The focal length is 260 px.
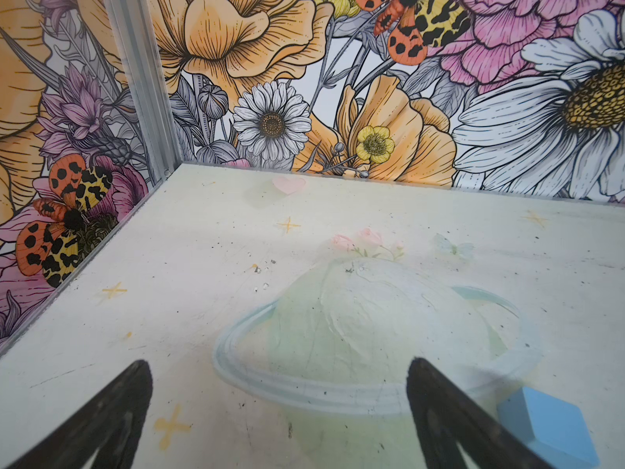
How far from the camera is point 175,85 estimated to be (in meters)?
0.393

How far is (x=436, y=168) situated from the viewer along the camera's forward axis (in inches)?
17.79

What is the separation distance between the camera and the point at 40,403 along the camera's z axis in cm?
16.5

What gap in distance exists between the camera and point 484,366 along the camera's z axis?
22.8 cm

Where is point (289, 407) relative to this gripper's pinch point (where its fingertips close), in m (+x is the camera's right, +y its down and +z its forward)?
(-0.005, 0.064, 0.092)

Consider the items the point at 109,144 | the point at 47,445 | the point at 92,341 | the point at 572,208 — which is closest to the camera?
the point at 47,445

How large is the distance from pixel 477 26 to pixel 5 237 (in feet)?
1.840

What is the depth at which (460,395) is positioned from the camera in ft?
0.268

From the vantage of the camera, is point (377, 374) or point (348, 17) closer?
point (377, 374)

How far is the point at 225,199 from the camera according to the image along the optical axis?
14.09 inches

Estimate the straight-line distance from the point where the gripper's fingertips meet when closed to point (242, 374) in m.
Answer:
0.122

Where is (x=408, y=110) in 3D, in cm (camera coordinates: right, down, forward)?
(13.7, -17.1, 40.2)

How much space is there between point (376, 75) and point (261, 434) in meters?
0.405

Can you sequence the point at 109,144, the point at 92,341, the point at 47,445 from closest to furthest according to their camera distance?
1. the point at 47,445
2. the point at 92,341
3. the point at 109,144

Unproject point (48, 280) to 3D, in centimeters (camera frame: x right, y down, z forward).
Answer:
(-30.1, 5.0, 26.7)

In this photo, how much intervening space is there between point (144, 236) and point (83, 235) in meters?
0.099

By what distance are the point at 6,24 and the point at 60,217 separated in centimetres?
17.6

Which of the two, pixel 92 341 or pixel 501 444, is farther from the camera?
pixel 92 341

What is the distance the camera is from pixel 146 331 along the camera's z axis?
21.1cm

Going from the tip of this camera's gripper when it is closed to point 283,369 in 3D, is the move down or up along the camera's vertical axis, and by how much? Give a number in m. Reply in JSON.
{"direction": "down", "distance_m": 0.049}

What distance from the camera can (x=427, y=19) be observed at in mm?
337

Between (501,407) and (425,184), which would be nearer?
(501,407)

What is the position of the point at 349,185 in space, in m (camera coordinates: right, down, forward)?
(0.054, -0.071, 0.413)

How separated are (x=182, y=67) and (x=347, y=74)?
0.822ft

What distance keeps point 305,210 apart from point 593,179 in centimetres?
44.2

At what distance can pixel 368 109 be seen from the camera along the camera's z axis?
40.4 centimetres

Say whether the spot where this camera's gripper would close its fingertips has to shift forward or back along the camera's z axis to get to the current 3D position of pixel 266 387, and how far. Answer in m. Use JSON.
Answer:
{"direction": "forward", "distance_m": 0.099}
